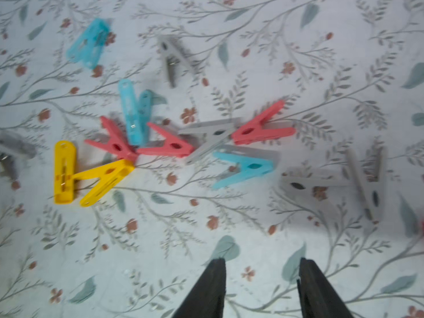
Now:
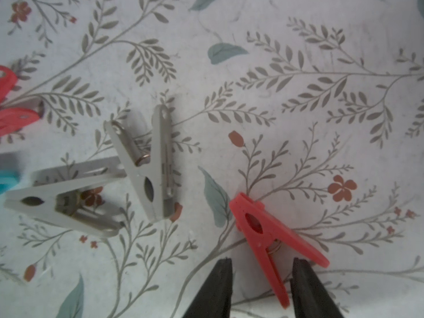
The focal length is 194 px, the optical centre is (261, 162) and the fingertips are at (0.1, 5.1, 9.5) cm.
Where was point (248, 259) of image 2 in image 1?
out of view
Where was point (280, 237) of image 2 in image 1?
out of view
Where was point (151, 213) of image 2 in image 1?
[369, 214]
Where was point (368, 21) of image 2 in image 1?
out of view
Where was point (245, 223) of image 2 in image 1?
out of view
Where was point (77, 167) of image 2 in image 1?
[312, 170]
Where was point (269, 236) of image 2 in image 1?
out of view
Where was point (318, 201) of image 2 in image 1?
out of view
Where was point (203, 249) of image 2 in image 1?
[394, 249]
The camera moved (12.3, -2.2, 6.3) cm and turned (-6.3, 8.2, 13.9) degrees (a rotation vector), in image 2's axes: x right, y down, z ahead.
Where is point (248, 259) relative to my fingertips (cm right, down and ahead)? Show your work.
Same point in image 1: out of view, so can't triangulate
Estimated depth ≈ 10.5 cm
Right of the camera ≈ -0.7 cm
Down from the camera ≈ 4.9 cm
Offset = (right, down, depth) - fingertips = (-0.7, 4.9, 10.5) - (0.1, 5.1, 9.5) = (-0.8, -0.2, 1.0) cm
Between the fingers? maybe
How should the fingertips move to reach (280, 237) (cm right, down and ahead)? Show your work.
Same point in image 1: out of view, so can't triangulate
Estimated depth ≈ 9.4 cm
Right of the camera ≈ 0.9 cm
Down from the camera ≈ 3.4 cm
Offset = (right, down, depth) - fingertips = (0.9, 3.4, 9.4) - (0.1, 5.1, 9.5) = (0.8, -1.7, -0.1) cm
Between the fingers? maybe
